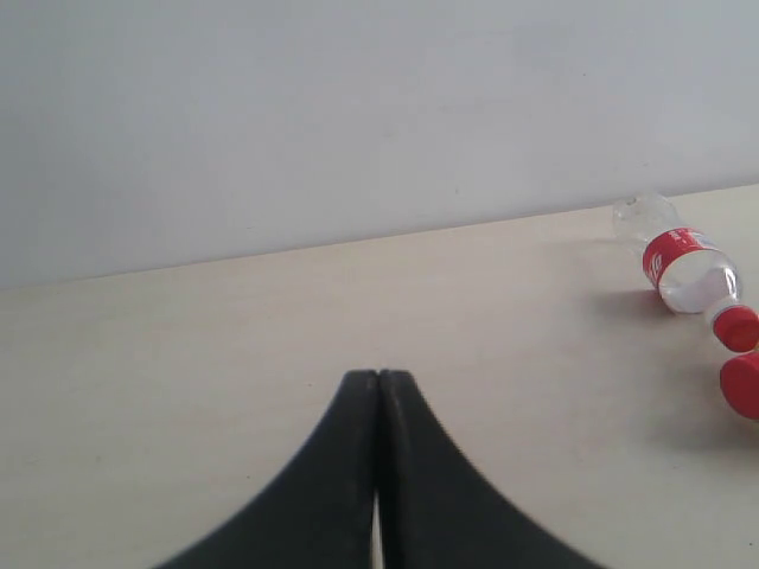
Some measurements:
### Which of the image's two halves, left or right, should you print if you want the bottle seen at x=694, y=277 in the print?
right

### Gripper yanks the bottle seen at x=694, y=277 sideways, camera view: which way does it go, right or left?
left

